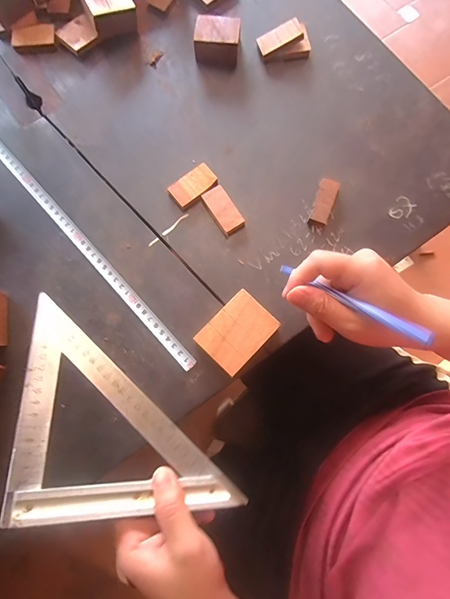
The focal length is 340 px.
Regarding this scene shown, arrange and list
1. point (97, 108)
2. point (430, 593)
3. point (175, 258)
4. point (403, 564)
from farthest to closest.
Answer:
1. point (97, 108)
2. point (175, 258)
3. point (403, 564)
4. point (430, 593)

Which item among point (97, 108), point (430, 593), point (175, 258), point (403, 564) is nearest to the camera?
point (430, 593)

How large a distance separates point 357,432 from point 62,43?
2.049ft

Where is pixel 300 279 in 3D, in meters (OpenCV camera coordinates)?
(0.063, -0.017, 0.287)

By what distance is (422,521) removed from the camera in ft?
0.96

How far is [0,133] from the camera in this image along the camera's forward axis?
1.402 feet

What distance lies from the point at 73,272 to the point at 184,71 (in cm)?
29.4

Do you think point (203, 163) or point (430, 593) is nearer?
point (430, 593)

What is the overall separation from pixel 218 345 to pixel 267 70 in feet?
1.20

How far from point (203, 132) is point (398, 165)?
9.37 inches

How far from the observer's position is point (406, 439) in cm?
38.7

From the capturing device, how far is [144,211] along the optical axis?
0.40m

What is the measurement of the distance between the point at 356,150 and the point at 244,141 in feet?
0.45

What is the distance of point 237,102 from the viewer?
0.44m

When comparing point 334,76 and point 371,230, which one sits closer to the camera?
point 371,230

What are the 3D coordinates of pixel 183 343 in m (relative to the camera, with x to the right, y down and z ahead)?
(-0.045, 0.048, 0.371)

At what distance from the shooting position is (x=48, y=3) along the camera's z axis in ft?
1.50

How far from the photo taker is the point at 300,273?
0.29 meters

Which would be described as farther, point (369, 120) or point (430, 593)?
point (369, 120)

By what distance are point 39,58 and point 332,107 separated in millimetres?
384

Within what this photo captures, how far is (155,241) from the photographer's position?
39.6cm

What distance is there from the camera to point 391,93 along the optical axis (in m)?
0.43

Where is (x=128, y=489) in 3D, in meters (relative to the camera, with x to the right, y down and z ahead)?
(-0.078, 0.155, 0.280)
